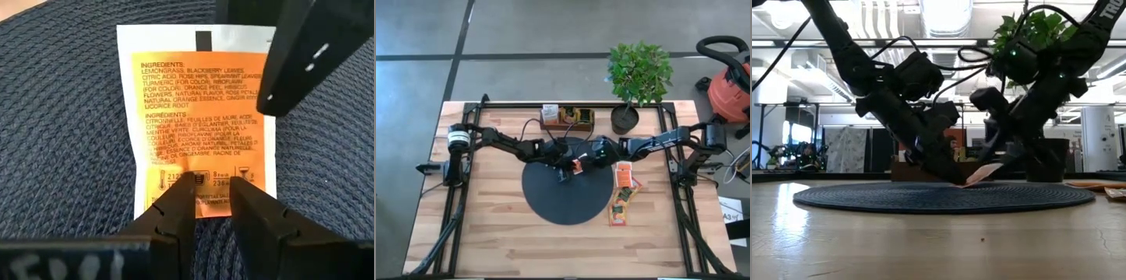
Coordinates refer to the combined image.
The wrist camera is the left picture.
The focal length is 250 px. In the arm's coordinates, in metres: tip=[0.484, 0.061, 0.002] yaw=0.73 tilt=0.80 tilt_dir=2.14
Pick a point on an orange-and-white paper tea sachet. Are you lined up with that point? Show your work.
Orange-and-white paper tea sachet: at (200, 127)
Spot straight below the gripper: (214, 186)
Offset right in the image ~ -0.008 m
Offset up in the image ~ 0.021 m
Image right, in the arm's axes = (cos(yaw), sin(yaw)) = (cos(0.73), sin(0.73)) = (0.745, 0.667)
Image up, in the arm's axes = (-sin(yaw), cos(yaw)) = (-0.667, 0.745)
Move = offset right * image right + offset up * image up = -0.008 * (0.745, 0.667) + 0.021 * (-0.667, 0.745) = (-0.020, 0.010) m
Target = tip + move = (0.484, 0.061) + (-0.020, 0.010) = (0.464, 0.071) m
Distance to move = sqrt((-0.020)**2 + 0.010**2) = 0.022 m
Lined up (within 0.02 m)? 0.022 >= 0.02, so no
